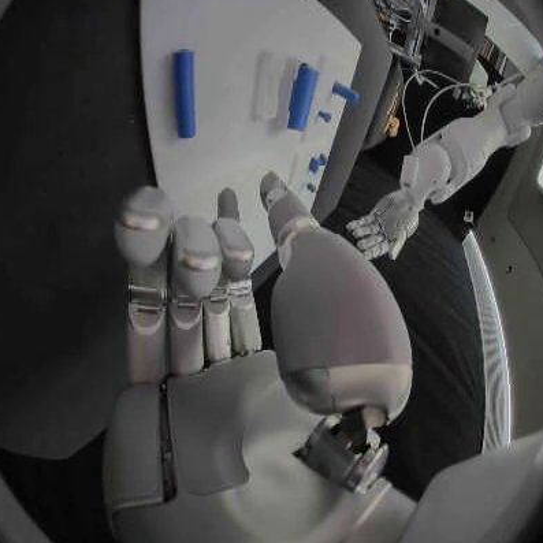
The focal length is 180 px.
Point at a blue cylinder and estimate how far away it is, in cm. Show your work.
Location: (307, 77)
Edge pixels: (294, 129), (308, 66)
Size in pixels = sqrt((308 - 294)^2 + (129 - 66)^2) = 65 px
Actual size ≈ 5.8 cm
Depth = focal length * actual size / size in pixels = 180 * 5.8 / 65 = 16.1 cm
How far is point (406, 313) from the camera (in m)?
0.894
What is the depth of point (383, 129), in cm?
141.0
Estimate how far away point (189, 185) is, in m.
0.166
